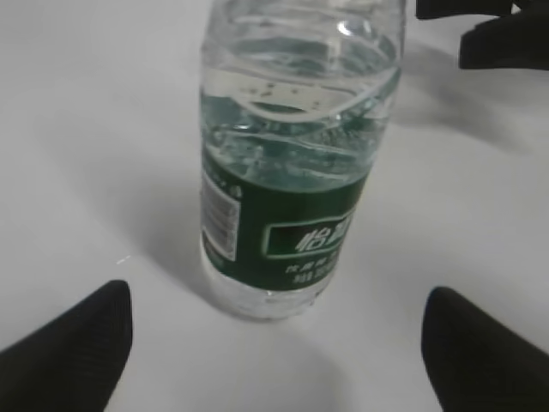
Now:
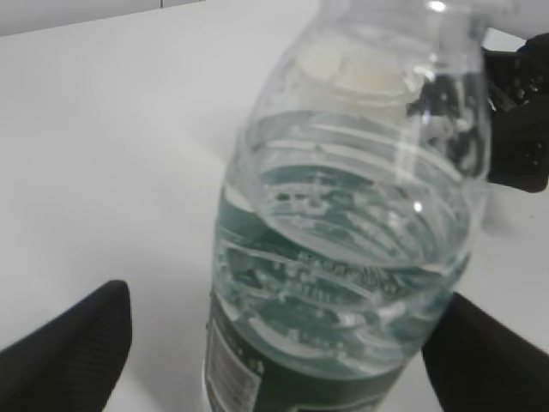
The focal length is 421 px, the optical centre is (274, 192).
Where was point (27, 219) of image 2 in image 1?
[46, 135]
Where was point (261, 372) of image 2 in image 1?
[240, 197]
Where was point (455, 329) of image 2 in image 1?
on the gripper
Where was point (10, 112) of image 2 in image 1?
[22, 50]
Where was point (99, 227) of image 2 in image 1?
[110, 141]
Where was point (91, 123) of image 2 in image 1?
[95, 58]
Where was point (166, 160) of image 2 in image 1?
[166, 87]
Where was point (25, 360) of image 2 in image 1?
on the gripper
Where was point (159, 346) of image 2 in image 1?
[166, 227]
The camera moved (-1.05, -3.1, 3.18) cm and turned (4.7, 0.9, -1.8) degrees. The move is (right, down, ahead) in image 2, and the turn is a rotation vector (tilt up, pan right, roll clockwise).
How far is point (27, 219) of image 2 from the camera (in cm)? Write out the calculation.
Same point in image 1: (46, 135)
Lens distortion: small
With the camera's turn undone = (46, 135) rotated by (-4.7, -0.9, 1.8) degrees = (41, 162)
Shift in y = 162 − 219 = -57 px
Pixels from centre = 162 − 192 = -30 px
Depth = (focal length × move down − pixels from centre × move ahead) ÷ shift = (421 × (-3.1) − (-30) × 3.18) ÷ (-57) = (-1305.1 − (-95.4)) ÷ (-57) = -1209.7 ÷ (-57) = 21.2 cm
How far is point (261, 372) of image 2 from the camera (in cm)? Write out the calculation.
Same point in image 1: (240, 197)
Lens distortion: small
With the camera's turn undone = (240, 197) rotated by (-4.7, -0.9, 1.8) degrees = (232, 230)
Shift in y = 230 − 372 = -142 px
Pixels from centre = 230 − 192 = 38 px
Depth = (focal length × move down − pixels from centre × move ahead) ÷ shift = (421 × (-3.1) − 38 × 3.18) ÷ (-142) = (-1305.1 − 120.84) ÷ (-142) = -1425.94 ÷ (-142) = 10.0 cm
